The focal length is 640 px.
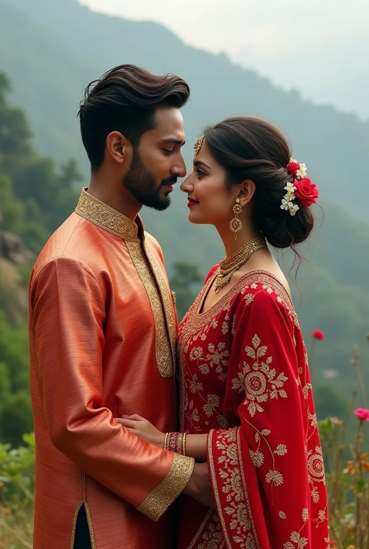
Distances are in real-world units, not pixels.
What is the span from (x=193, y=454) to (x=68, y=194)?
27.4 m

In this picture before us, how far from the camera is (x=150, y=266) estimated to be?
6.82ft

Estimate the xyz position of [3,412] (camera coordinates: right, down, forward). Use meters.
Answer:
(-4.17, 3.17, 14.81)

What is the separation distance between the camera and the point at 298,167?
6.49 ft

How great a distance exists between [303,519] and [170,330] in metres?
0.69

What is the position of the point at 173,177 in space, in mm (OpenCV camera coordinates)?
(-34, -304, 2022)

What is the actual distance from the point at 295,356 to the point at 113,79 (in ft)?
3.22

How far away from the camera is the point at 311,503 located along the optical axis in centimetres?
198

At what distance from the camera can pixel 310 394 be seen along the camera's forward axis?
2025 mm

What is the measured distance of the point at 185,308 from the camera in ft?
78.4

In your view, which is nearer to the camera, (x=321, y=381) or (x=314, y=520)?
(x=314, y=520)

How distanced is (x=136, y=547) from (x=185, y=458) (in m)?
0.29

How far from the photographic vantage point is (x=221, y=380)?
189 cm

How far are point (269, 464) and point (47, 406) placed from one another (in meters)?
0.62

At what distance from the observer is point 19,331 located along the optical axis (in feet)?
61.1

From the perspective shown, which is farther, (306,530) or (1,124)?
(1,124)

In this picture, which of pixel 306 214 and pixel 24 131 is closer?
pixel 306 214

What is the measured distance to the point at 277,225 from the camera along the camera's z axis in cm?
197

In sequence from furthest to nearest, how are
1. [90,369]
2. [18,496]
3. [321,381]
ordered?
1. [321,381]
2. [18,496]
3. [90,369]

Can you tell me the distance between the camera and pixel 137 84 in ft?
6.36

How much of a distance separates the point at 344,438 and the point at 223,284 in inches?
58.8

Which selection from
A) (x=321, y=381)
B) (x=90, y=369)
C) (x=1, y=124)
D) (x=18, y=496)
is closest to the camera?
(x=90, y=369)

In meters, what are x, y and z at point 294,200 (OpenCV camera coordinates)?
(0.33, -0.22, 1.95)
